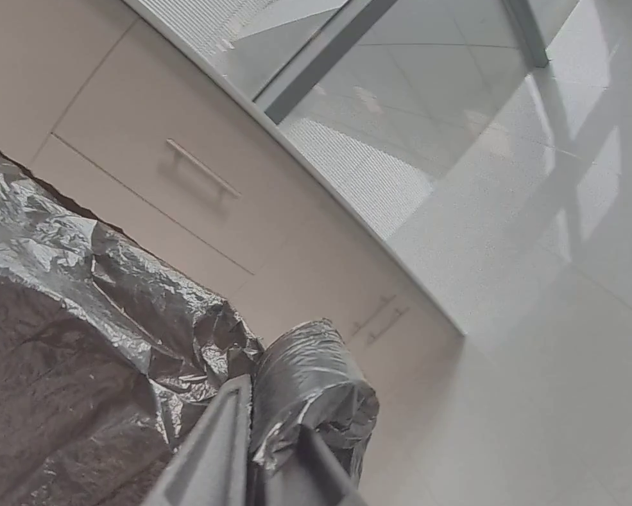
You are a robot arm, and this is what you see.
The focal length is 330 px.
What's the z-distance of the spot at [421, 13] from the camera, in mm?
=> 1022mm.
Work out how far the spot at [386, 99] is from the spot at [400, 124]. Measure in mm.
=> 130mm.
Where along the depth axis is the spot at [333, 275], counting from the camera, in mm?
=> 749mm.
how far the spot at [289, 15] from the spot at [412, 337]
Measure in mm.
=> 1047mm.
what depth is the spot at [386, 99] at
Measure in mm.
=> 1144mm.
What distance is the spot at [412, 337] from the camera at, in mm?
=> 1013mm.
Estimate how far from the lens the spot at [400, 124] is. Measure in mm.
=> 1235mm.
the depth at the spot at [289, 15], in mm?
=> 861mm.
